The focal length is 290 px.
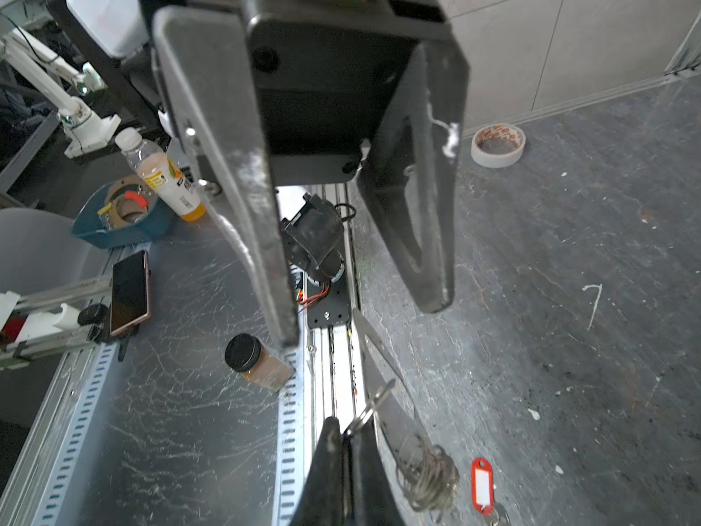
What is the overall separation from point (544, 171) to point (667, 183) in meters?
0.163

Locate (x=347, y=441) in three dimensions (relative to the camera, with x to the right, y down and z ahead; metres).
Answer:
(-0.001, 0.048, 0.086)

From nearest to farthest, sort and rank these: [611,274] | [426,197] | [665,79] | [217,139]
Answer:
1. [217,139]
2. [426,197]
3. [611,274]
4. [665,79]

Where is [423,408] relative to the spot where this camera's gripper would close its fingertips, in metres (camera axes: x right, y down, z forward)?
(0.094, 0.125, 0.285)

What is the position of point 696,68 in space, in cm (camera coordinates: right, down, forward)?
(66.9, -35.1, 57.6)

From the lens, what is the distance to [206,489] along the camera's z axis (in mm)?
389

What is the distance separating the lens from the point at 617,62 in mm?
606

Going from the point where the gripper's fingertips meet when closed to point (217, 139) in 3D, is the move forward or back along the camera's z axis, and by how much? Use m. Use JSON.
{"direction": "back", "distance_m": 0.024}

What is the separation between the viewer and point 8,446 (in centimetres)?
54.6

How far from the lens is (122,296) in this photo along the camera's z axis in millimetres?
573

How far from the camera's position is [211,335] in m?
0.511

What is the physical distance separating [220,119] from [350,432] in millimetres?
88

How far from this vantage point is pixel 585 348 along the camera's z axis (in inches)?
14.61

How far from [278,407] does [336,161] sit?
1.262ft

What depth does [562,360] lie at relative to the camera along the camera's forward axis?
37.0 centimetres

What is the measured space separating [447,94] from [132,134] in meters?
0.642

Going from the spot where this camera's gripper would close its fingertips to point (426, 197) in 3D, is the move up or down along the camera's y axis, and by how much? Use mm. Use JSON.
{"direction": "up", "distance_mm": 70}

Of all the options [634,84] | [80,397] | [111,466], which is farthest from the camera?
[634,84]

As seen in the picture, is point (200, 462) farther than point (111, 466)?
No

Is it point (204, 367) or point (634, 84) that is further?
point (634, 84)

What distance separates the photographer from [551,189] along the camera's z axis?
1.637 feet

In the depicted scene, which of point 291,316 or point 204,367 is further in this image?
point 204,367

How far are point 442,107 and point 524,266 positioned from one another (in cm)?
42.3

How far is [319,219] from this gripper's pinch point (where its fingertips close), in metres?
0.330

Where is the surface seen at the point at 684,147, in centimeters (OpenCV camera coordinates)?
(54.0, -17.5, 48.1)

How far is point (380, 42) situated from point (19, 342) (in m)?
0.857

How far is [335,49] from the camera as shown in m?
0.089
